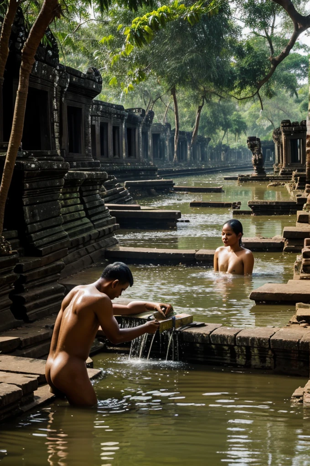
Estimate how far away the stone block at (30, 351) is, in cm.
514.1
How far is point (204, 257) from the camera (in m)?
9.414
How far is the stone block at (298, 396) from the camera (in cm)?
404.7
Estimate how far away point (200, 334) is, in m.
5.234
